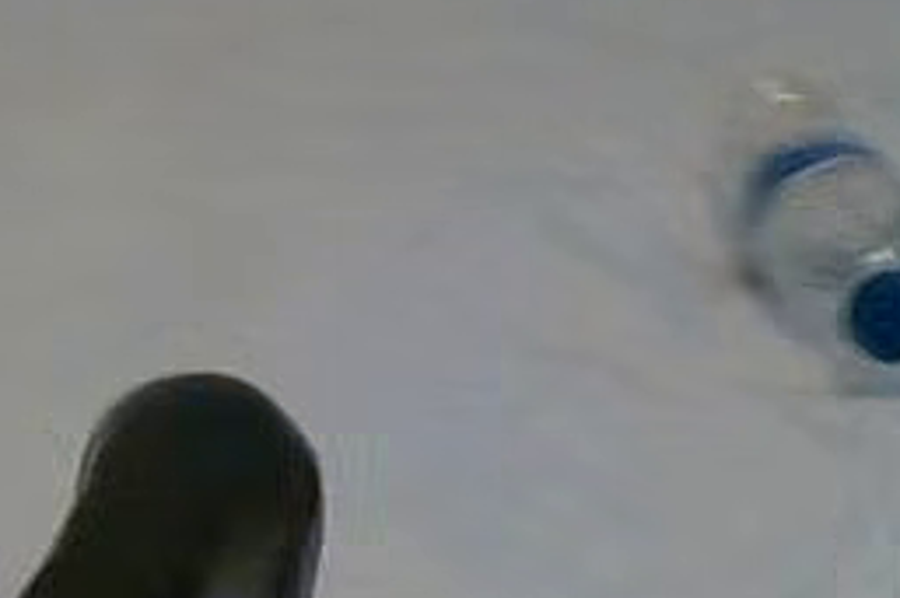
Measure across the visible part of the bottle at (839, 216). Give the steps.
Real size ≈ 6.5 cm
Edge pixels: (753, 285), (896, 172)
Size in the image = √((896 - 753)² + (285 - 172)²) = 182 px
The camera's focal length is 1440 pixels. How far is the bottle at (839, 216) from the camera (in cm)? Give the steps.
Depth = focal length · real size / size in the image = 1440 · 6.5 / 182 = 51.4 cm
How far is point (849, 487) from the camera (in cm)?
44.0
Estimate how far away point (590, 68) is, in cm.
73.0
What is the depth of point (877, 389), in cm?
48.5
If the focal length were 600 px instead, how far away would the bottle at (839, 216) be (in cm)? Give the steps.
Depth = focal length · real size / size in the image = 600 · 6.5 / 182 = 21.4 cm
